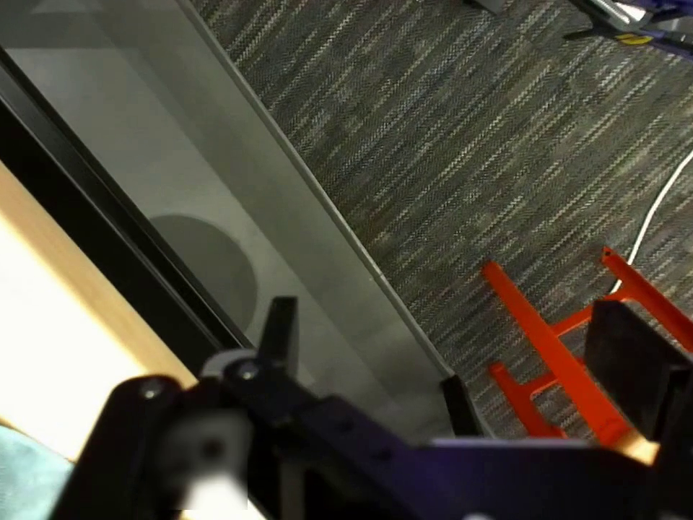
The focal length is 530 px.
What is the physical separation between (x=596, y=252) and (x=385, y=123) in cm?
57.8

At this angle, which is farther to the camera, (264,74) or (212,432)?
(264,74)

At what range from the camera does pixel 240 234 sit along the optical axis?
125.9cm

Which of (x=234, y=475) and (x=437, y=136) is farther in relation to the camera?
(x=437, y=136)

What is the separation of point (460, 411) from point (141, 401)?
4.051 ft

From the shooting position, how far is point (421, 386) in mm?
1364

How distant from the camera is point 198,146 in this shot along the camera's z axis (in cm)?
121.2

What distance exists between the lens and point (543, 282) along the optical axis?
1268mm

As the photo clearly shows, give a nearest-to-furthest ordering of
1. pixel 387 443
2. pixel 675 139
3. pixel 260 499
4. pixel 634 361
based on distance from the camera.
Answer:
pixel 387 443, pixel 260 499, pixel 634 361, pixel 675 139

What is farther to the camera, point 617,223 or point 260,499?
point 617,223

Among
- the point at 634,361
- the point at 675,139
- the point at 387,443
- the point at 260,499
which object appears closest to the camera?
the point at 387,443

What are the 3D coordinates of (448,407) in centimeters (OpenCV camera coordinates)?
(24.9, 36.0, 128.9)

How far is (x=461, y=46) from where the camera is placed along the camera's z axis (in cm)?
113.4

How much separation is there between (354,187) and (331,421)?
1.155 metres

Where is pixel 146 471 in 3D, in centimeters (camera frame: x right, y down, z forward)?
(-3.2, 3.4, 8.5)

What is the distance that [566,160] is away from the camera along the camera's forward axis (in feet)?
3.892

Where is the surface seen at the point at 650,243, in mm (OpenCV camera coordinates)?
(707, -40, 1231)

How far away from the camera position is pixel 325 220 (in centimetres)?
125.0

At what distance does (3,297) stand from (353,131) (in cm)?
99.9

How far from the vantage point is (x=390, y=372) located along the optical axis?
1353 millimetres

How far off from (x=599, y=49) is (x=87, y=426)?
1.202 metres

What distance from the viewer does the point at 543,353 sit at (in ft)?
2.947

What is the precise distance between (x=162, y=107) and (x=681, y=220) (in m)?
1.209
